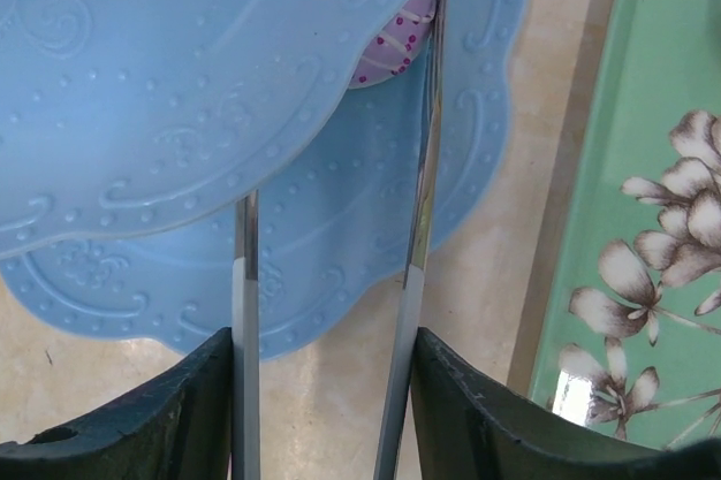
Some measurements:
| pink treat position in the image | 388,55 |
